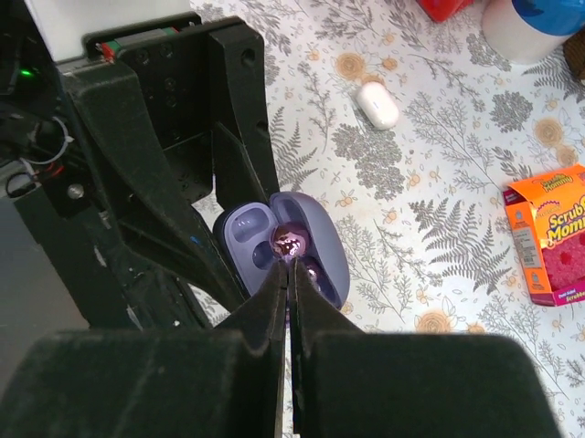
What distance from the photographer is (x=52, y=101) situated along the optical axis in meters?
0.232

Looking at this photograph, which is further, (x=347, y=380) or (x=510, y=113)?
(x=510, y=113)

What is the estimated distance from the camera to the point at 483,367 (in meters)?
0.033

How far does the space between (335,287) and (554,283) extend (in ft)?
1.316

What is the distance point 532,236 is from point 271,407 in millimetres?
477

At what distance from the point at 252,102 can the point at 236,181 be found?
0.136 feet

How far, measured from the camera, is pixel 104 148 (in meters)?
0.126

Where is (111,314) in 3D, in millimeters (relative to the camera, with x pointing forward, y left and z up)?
(447, 228, -115)

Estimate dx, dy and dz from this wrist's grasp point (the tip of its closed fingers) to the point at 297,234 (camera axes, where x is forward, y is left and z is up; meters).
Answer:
(0.005, -0.003, 0.014)

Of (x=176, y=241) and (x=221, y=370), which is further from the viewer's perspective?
(x=176, y=241)

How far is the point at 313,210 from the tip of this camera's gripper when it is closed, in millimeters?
27

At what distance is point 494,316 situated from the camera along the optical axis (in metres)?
0.461

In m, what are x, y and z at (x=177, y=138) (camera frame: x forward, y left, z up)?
(0.171, 0.055, 0.041)

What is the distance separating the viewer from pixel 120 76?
0.395ft

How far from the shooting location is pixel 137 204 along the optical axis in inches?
6.71

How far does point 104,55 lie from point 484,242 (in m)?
0.477

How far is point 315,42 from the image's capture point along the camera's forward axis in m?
0.495

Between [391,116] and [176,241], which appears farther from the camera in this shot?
[391,116]

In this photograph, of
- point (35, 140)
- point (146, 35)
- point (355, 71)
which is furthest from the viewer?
point (355, 71)

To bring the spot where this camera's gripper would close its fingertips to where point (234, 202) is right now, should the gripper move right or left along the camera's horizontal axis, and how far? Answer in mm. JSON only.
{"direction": "left", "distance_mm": 31}

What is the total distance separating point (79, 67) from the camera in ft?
0.408

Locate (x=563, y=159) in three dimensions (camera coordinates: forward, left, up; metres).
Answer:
(0.487, -0.372, 0.088)

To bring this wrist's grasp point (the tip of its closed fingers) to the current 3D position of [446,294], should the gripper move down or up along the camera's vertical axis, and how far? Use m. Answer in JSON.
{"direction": "down", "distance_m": 0.073}

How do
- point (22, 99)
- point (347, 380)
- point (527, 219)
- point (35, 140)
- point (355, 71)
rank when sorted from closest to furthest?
point (347, 380)
point (22, 99)
point (35, 140)
point (527, 219)
point (355, 71)

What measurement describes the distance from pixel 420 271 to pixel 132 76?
1.388ft

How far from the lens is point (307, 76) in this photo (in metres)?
0.489

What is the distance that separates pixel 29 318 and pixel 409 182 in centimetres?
51.4
